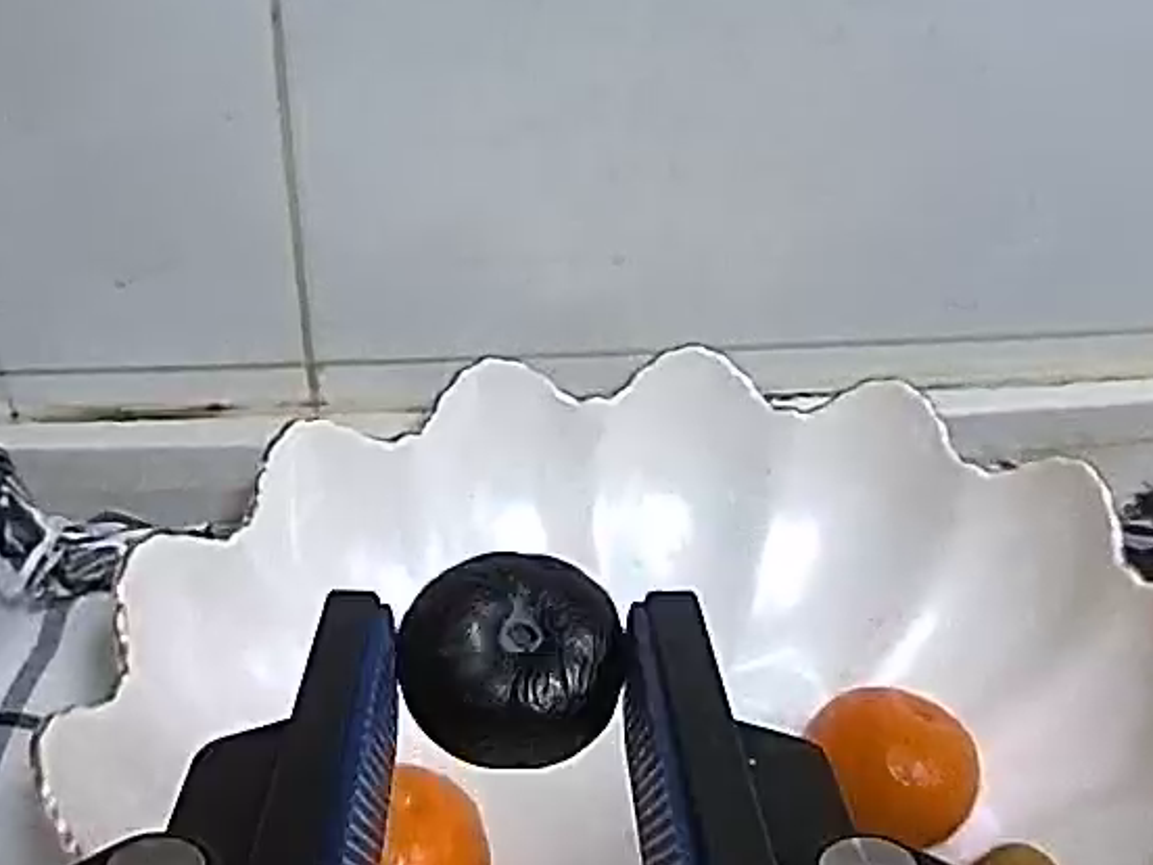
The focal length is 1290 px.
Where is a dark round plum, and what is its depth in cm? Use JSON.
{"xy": [504, 648], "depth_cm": 11.7}
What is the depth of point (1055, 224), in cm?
39.3
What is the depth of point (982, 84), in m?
0.368
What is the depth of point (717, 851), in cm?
7.9
